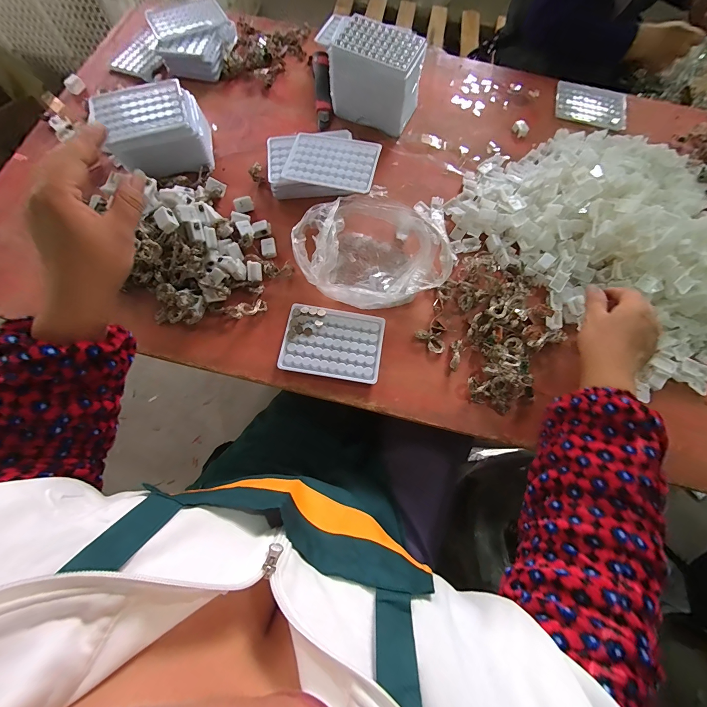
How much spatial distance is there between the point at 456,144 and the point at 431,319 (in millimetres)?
349

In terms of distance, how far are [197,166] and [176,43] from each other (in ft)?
0.89

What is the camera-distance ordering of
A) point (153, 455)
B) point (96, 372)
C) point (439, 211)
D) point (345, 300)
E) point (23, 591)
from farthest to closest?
point (153, 455) → point (439, 211) → point (345, 300) → point (96, 372) → point (23, 591)

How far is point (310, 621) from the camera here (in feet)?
0.69

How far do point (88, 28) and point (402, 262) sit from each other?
113.7cm

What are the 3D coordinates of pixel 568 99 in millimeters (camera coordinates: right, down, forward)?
(408, -483, 599)

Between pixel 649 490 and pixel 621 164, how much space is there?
0.49 m

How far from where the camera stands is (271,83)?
0.58 m

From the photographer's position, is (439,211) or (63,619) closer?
(63,619)

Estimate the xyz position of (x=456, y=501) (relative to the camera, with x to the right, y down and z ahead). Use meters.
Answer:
(0.235, 0.337, 0.720)

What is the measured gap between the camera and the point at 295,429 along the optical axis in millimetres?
472

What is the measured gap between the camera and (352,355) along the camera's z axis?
418 mm

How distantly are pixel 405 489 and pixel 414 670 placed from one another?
256mm

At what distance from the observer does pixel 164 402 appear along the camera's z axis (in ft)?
2.98

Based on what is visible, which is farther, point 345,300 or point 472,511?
point 472,511

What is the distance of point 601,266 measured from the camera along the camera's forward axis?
47.3 centimetres

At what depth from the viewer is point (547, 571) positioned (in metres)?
0.26

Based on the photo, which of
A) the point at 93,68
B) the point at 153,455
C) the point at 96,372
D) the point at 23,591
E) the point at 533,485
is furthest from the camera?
the point at 153,455

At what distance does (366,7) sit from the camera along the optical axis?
1363mm

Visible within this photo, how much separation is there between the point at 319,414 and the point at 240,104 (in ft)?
1.87

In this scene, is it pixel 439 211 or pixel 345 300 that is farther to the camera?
pixel 439 211

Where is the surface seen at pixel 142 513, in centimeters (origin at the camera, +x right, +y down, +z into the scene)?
(-15.9, 12.0, 23.8)

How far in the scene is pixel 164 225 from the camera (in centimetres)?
37.6
